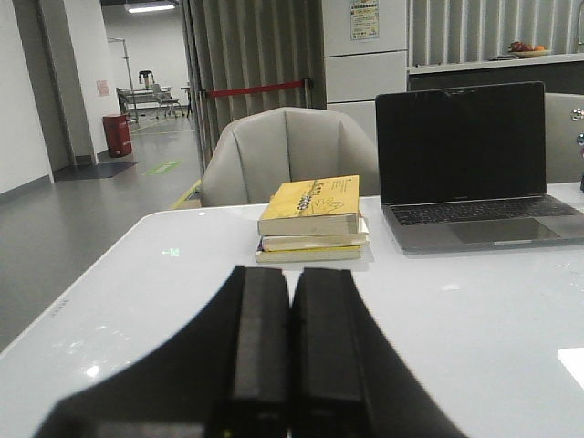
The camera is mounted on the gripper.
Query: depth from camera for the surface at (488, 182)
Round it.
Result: About 0.84 m
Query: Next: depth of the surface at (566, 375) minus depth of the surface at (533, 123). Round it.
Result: About -0.43 m
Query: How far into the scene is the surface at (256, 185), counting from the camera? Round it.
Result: About 1.22 m
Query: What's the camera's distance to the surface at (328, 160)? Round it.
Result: About 1.22 m
